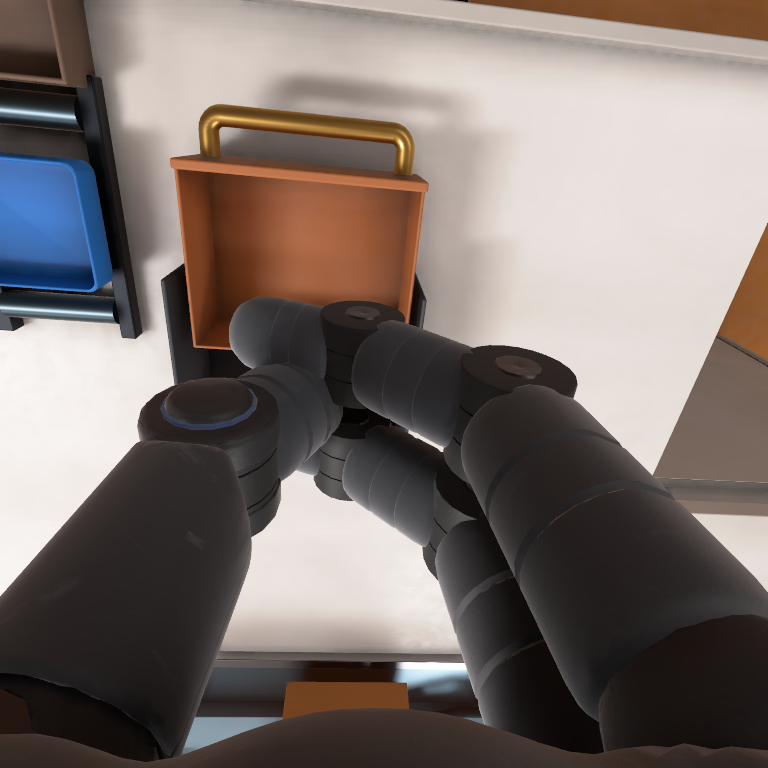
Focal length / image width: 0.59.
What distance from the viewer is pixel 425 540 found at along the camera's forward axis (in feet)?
0.364

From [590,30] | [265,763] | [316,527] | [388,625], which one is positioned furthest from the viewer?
[388,625]

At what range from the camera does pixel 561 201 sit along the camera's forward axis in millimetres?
473

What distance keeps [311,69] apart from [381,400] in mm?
420

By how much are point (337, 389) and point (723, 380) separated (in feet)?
4.243

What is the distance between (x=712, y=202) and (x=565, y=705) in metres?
0.568

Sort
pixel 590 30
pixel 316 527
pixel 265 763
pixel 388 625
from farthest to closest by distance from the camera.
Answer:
pixel 388 625 → pixel 316 527 → pixel 590 30 → pixel 265 763

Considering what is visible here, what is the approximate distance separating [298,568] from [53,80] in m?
0.631

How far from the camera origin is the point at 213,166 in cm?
36.2

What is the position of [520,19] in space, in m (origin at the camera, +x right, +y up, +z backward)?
(0.111, 0.297, -0.381)

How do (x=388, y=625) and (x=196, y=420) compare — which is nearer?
(x=196, y=420)

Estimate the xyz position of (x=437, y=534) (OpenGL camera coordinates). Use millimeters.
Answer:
(12, -34, -107)

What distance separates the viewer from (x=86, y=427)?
1.882ft

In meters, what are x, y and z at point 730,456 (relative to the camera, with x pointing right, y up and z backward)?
(0.608, -0.127, -0.820)

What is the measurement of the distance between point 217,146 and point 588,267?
0.384 metres

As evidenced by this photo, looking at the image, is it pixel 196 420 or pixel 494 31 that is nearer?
pixel 196 420

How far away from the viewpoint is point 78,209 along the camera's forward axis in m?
0.428

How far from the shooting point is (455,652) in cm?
82.2

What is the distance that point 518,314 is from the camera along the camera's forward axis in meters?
0.529

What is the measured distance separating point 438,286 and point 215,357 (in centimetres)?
26.4

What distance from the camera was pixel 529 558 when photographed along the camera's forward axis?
6.2cm

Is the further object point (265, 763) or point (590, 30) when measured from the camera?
point (590, 30)

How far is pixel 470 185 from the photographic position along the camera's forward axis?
1.517 feet
